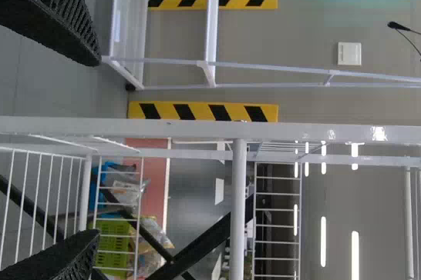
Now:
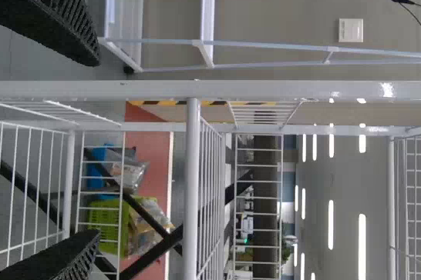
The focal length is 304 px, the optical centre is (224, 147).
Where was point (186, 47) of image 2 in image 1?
[189, 67]
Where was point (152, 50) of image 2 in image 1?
[154, 68]
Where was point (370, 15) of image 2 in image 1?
[367, 39]
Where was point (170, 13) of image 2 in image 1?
[172, 32]
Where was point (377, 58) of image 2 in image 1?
[374, 82]
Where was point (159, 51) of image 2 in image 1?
[161, 69]
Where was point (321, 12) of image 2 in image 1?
[321, 36]
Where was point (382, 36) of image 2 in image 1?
[379, 61]
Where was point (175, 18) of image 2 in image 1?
[177, 38]
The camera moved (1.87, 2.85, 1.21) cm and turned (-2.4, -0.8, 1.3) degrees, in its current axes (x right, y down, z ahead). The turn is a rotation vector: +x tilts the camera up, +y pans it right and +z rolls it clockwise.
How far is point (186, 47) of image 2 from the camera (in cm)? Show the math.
Same point in image 1: (189, 67)
Lens distortion: small
Without the rotation = (189, 67) rotated by (2.4, 0.8, -1.3) degrees = (191, 54)
Disparity in y = 54 - 47 = 7 px, too small to triangulate
Depth by eye ≈ 161.5 cm
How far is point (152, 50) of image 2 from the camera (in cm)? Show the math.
Same point in image 1: (154, 68)
Lens distortion: small
Without the rotation = (154, 68) rotated by (2.4, 0.8, -1.3) degrees = (156, 56)
Disparity in y = 56 - 50 = 6 px, too small to triangulate
Depth by eye ≈ 163.7 cm
